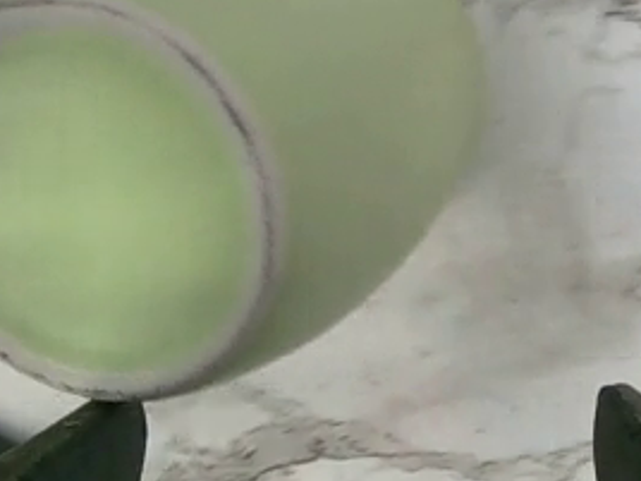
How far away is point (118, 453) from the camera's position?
0.439 feet

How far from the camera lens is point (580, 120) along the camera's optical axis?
0.667ft

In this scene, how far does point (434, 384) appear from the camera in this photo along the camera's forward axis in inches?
9.19

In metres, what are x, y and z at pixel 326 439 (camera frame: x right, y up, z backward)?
(0.002, -0.053, -0.247)

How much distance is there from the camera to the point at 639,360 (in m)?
0.22

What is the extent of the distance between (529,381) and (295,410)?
63mm

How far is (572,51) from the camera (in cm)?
19.9

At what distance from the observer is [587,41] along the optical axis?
19.8cm

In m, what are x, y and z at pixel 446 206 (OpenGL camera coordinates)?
(0.029, 0.008, -0.217)

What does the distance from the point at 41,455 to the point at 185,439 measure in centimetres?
14.7

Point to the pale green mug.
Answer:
(202, 125)

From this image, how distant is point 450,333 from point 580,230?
0.134 ft

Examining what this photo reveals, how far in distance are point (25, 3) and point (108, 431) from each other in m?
0.06

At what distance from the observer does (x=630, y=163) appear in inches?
7.99

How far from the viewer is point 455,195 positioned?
0.22 metres
